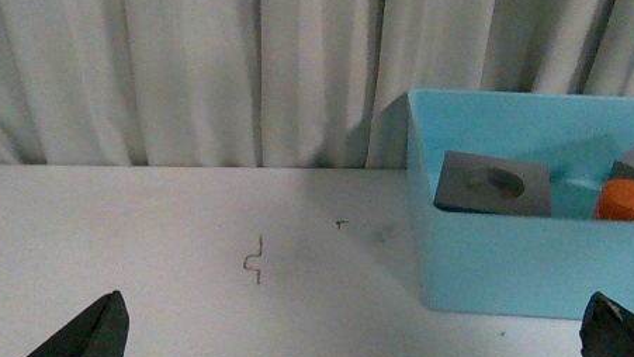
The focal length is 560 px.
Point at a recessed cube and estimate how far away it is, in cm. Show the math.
Position in the image: (478, 183)
Endpoints: (441, 179), (550, 190)
Apparent size = sqrt((550 - 441)**2 + (190 - 179)**2) = 110 px
Actual size ~ 9.0 cm
Distance = focal length * actual size / apparent size = 560 * 9.0 / 110 = 45.8 cm
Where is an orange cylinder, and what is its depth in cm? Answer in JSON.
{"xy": [627, 200], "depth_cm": 46.1}
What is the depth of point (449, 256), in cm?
42.6
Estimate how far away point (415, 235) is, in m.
0.515
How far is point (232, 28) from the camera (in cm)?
56.4
